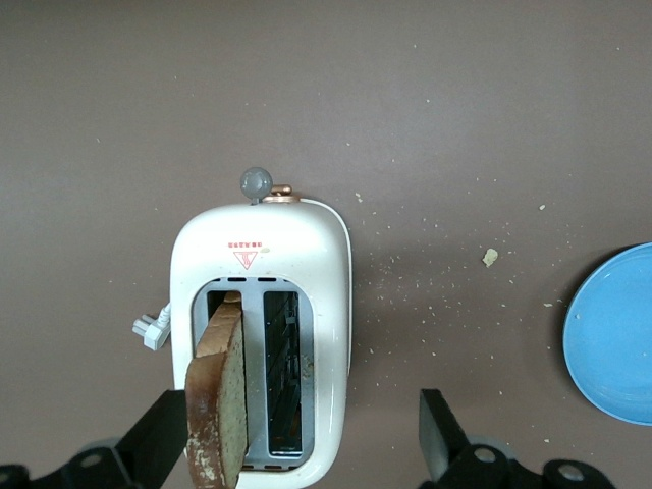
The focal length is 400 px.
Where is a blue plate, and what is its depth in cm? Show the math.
Position in the image: (616, 336)
Endpoints: (607, 260), (607, 414)
Size in the image = 414 - 260 = 154 px
Real size ~ 16.8 cm
Distance from the camera = focal length * real size / size in the image = 400 * 16.8 / 154 = 43.6 cm
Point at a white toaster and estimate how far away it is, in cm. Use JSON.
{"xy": [260, 256], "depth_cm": 27.7}
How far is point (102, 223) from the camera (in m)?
0.450
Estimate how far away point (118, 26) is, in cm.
42.1
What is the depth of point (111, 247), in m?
0.453
